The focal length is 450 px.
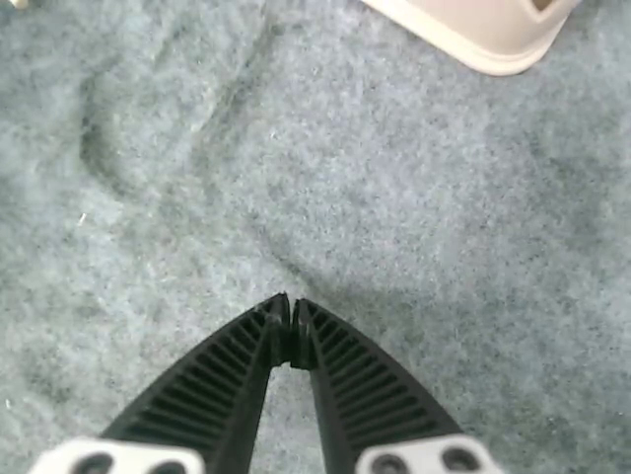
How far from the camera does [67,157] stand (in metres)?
0.142

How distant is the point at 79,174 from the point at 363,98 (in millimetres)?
94

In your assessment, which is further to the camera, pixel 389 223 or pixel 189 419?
pixel 389 223

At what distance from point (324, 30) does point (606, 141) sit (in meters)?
0.099

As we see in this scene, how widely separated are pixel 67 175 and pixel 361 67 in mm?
100

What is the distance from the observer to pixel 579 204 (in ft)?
0.474

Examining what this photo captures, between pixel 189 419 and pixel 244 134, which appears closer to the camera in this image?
pixel 189 419

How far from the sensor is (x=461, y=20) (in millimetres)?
135

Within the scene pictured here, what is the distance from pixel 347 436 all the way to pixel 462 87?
11.4 cm

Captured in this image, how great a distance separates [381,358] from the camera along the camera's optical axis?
0.325 ft

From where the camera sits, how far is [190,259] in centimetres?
14.1

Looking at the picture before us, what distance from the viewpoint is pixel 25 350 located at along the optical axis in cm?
13.7

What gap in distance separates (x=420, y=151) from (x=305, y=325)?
2.74 inches

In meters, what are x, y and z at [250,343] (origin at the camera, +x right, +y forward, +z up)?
(-0.014, 0.108, -0.027)

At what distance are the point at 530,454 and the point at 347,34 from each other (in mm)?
144

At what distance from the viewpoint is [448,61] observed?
0.147 meters

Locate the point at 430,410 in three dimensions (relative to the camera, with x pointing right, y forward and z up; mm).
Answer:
(23, 86, -34)

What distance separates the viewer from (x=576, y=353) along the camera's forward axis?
0.141 metres

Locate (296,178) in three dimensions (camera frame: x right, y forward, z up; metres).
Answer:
(-0.004, 0.144, 0.017)

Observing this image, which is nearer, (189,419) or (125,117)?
(189,419)

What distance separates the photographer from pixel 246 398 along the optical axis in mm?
93
